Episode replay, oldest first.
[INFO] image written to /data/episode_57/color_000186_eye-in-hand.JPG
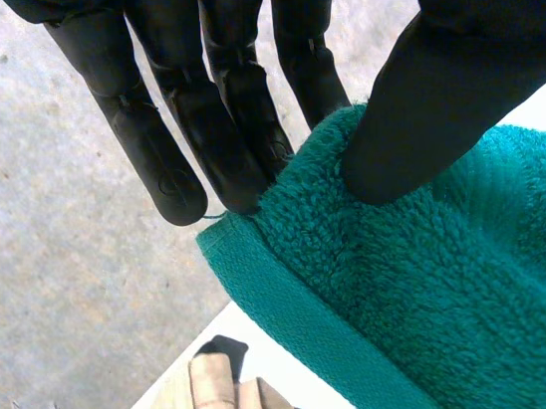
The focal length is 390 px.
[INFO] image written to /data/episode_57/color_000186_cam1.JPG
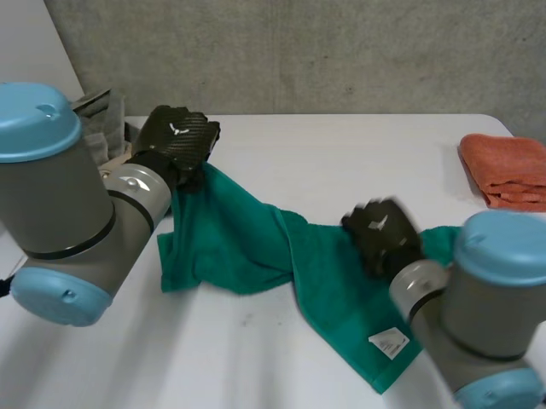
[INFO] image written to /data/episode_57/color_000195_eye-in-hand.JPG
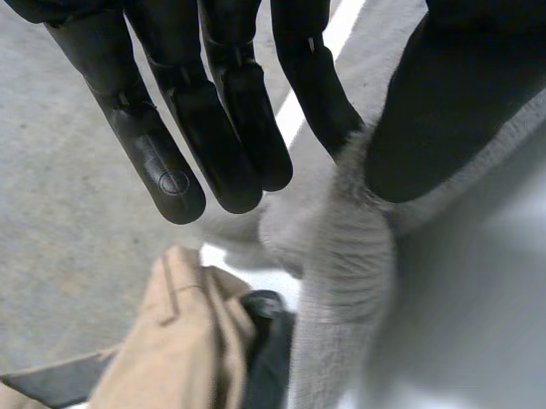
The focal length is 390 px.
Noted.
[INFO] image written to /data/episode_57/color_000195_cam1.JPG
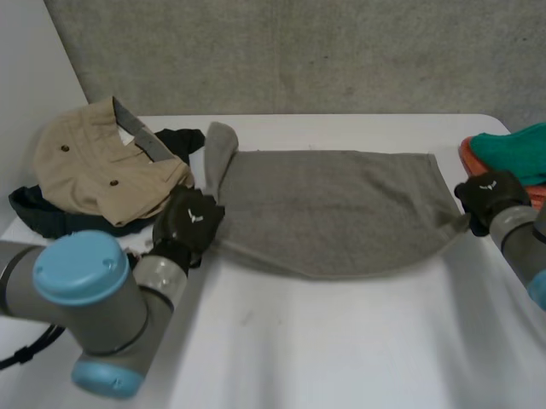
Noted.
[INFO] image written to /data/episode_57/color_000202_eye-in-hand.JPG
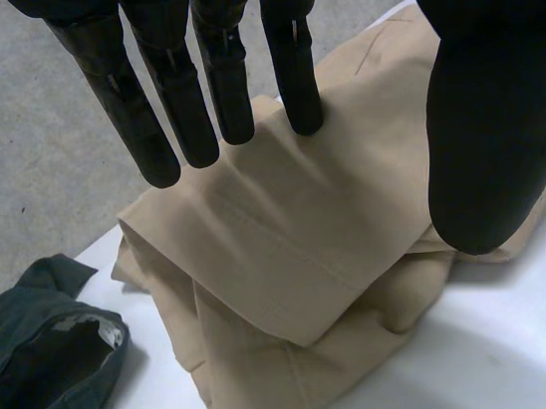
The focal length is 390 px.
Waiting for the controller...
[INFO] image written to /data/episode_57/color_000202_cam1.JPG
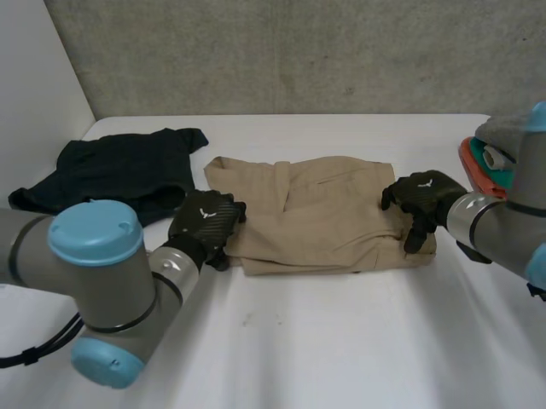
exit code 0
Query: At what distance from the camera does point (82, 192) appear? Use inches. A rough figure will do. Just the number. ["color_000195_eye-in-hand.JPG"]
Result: 24
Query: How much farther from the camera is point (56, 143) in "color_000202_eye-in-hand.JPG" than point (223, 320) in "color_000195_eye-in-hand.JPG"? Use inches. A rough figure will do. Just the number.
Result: 14
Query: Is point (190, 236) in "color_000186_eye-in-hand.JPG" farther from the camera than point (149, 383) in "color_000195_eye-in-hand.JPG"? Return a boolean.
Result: true
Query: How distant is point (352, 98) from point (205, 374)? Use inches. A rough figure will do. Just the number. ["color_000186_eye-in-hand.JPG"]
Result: 24
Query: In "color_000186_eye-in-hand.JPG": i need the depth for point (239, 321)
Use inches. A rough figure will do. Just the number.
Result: 23
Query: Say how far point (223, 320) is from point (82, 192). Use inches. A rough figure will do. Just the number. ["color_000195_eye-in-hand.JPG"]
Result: 18
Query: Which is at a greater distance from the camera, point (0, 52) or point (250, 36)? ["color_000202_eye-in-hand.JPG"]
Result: point (250, 36)
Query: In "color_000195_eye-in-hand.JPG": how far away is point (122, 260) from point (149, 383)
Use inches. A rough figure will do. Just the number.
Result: 18
